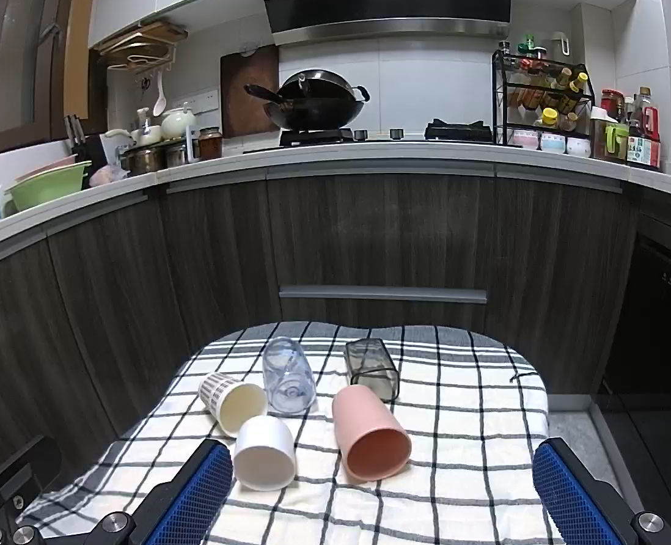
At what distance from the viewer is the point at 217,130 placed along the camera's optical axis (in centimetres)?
146.4

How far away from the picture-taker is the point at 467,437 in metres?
0.405

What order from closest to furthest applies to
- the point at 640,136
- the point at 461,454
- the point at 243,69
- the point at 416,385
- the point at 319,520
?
the point at 319,520
the point at 461,454
the point at 416,385
the point at 640,136
the point at 243,69

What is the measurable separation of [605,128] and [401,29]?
31.84 inches

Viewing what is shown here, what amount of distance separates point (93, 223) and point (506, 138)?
49.27 inches

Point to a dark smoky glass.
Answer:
(372, 369)

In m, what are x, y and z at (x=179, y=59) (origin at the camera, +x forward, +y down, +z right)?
(1.446, -1.009, -0.737)

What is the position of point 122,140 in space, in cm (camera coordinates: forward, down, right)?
(144.4, -63.2, -96.8)

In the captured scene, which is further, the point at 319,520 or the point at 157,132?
the point at 157,132

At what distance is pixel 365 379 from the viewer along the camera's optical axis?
1.583 ft

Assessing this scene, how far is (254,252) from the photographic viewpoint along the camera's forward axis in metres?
1.084

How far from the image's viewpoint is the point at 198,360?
2.102 feet

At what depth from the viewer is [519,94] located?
1123 millimetres

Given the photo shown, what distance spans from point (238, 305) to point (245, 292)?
55 mm

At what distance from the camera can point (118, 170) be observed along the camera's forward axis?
1311 millimetres

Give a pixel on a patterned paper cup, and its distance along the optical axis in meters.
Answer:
[231, 402], 0.433 meters

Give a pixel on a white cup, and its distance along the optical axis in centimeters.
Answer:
(264, 453), 34.3 centimeters

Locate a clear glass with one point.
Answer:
(288,378)

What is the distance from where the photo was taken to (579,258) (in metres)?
0.858

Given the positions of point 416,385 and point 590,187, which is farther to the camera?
point 590,187

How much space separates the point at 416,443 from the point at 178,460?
0.300 m

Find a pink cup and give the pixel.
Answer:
(371, 436)
